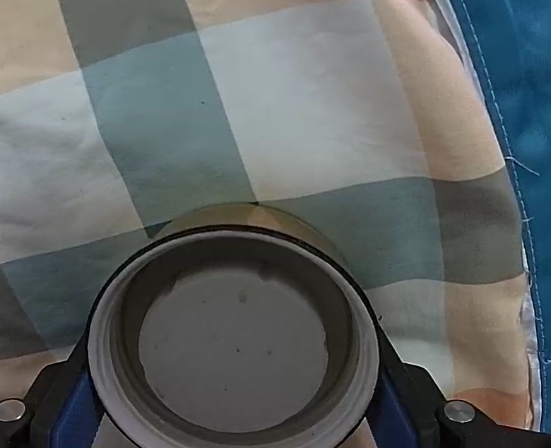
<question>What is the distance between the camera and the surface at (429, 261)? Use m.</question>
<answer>approximately 0.10 meters</answer>
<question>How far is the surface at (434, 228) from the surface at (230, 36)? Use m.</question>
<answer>approximately 0.07 meters</answer>
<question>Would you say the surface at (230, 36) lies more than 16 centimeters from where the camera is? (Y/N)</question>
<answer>N</answer>
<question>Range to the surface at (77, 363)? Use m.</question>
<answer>approximately 0.09 meters</answer>
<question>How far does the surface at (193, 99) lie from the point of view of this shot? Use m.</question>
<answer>approximately 0.09 meters</answer>
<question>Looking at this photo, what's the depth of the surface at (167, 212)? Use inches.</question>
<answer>approximately 4 inches</answer>
